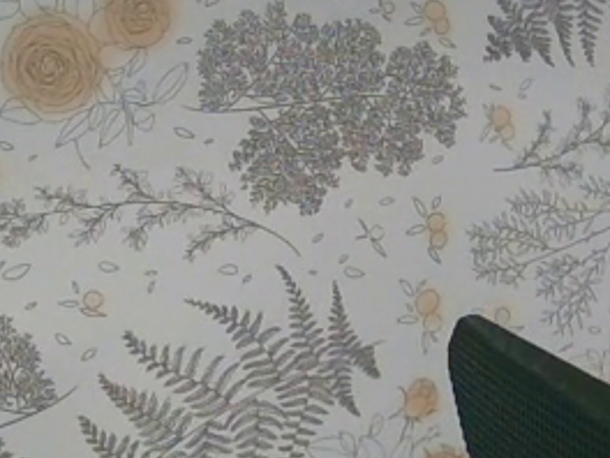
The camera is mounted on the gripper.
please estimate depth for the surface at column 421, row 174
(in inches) The camera is 16.5 inches from the surface at column 421, row 174.
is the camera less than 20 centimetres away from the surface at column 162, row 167 no
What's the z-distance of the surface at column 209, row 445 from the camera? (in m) That's 0.374 metres.
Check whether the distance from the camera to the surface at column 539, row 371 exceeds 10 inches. no
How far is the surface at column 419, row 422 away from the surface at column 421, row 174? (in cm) Looks like 11.2 centimetres.
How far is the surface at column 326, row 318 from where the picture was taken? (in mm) About 399 millimetres.
